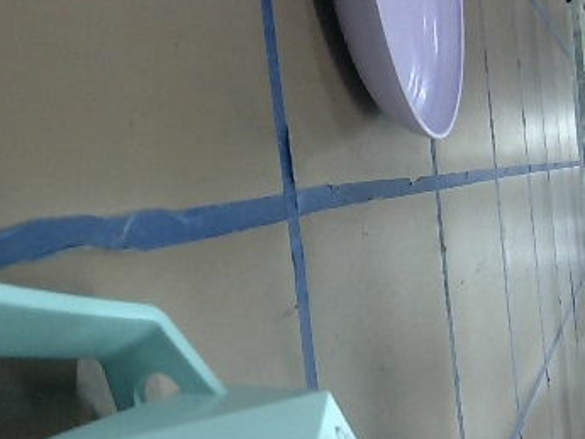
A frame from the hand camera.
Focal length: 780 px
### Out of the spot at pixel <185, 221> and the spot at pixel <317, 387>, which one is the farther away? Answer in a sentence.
The spot at pixel <317, 387> is the more distant one.

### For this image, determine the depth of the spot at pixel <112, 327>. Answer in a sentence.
The spot at pixel <112, 327> sits about 162 mm away.

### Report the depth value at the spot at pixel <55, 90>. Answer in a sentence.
It's roughly 181 mm from the lens.

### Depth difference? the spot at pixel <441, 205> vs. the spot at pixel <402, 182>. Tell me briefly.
83 mm farther.

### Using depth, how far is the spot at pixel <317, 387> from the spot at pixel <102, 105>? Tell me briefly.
Close to 156 mm.

